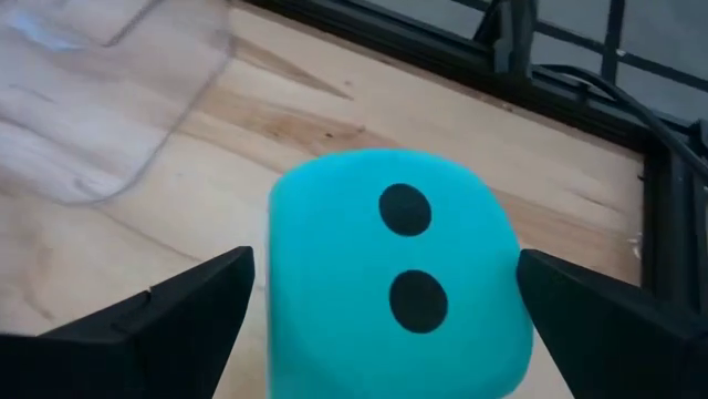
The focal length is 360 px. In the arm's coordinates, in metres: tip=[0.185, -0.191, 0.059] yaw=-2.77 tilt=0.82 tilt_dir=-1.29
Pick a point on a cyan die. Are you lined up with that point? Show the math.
Cyan die: pixel (402, 323)
Spot straight below the gripper: (389, 263)
Error right in the picture: about 0.003 m
Error up in the picture: about -0.018 m
Picture right, in the arm's axes = (cos(yaw), sin(yaw)) = (cos(-2.77), sin(-2.77)) = (-0.932, -0.363)
Picture up, in the arm's axes = (-sin(yaw), cos(yaw)) = (0.363, -0.932)
Move = error right * picture right + error up * picture up = 0.003 * (-0.932, -0.363) + (-0.018) * (0.363, -0.932) = (-0.009, 0.016) m
Target = tip + move = (0.185, -0.191) + (-0.009, 0.016) = (0.176, -0.175) m
Distance to move = sqrt((-0.009)^2 + 0.016^2) = 0.018 m
Lined up (within 0.02 m)? 0.018 < 0.02, so yes
